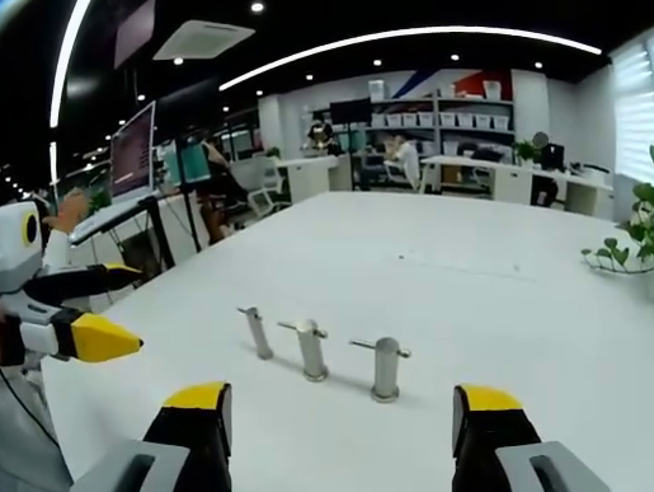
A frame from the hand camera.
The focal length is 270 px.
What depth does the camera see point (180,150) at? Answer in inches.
63.5 in.
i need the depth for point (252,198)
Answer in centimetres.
257.9 cm.
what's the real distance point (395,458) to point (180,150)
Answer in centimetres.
200.1 cm.
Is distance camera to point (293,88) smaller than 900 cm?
Yes.
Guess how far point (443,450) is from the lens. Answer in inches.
6.0 in.
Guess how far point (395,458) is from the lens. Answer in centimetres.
15.5 cm.
